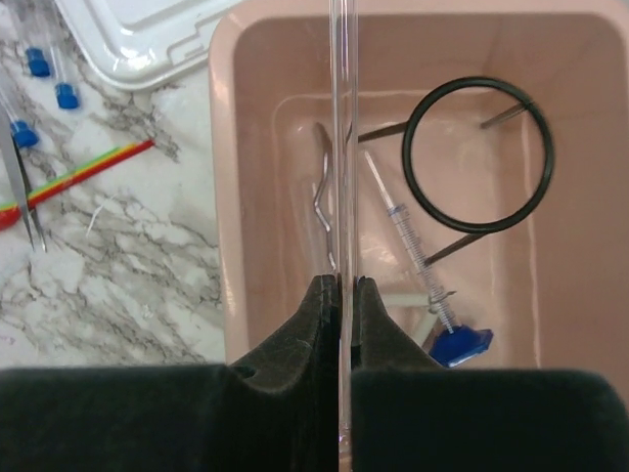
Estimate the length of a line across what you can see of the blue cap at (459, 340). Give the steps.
Real size ≈ 2.4 cm
Opposite edges: (454, 328), (468, 359)
Apparent size = √((468 - 454)² + (359 - 328)²) = 34 px
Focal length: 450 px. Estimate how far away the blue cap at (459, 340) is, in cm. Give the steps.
Depth = focal length · real size / apparent size = 450 · 2.4 / 34 = 31.8 cm
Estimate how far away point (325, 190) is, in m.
0.339
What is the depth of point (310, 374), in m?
0.070
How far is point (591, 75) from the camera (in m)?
0.239
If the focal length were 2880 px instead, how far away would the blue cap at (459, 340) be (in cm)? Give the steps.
Depth = focal length · real size / apparent size = 2880 · 2.4 / 34 = 203.3 cm
